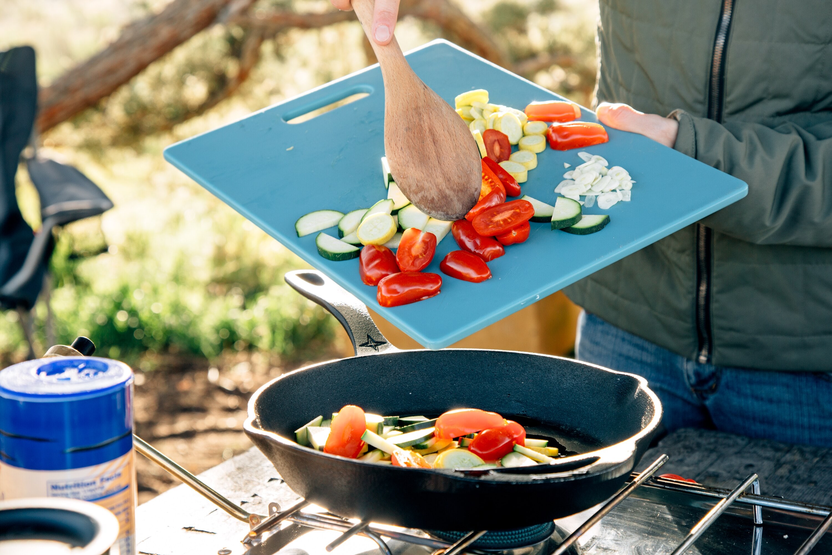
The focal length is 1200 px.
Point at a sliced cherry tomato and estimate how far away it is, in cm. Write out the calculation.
Location: (465, 423)
Edges: (436, 427), (502, 417)
Apparent size = √((502 − 436)² + (427 − 417)²) = 67 px
True size ≈ 4.2 cm
Depth = focal length × true size ÷ apparent size = 1200 × 4.2 ÷ 67 = 75.2 cm
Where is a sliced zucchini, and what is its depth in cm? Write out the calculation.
Location: (589, 225)
Edges: (564, 231), (609, 218)
Apparent size = √((609 − 564)² + (231 − 218)²) = 47 px
True size ≈ 3.3 cm
Depth = focal length × true size ÷ apparent size = 1200 × 3.3 ÷ 47 = 84.3 cm
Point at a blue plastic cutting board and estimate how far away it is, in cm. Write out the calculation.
Location: (352, 181)
Edges: (165, 156), (739, 198)
Apparent size = √((739 − 165)² + (198 − 156)²) = 576 px
True size ≈ 43.7 cm
Depth = focal length × true size ÷ apparent size = 1200 × 43.7 ÷ 576 = 91.0 cm
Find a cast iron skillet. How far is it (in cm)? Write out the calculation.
Location: (443, 387)
Edges: (250, 407), (646, 447)
Apparent size = √((646 − 250)² + (447 − 407)²) = 398 px
True size ≈ 26.4 cm
Depth = focal length × true size ÷ apparent size = 1200 × 26.4 ÷ 398 = 79.6 cm
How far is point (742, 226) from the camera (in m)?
0.908
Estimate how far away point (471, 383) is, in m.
0.852
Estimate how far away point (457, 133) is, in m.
0.869
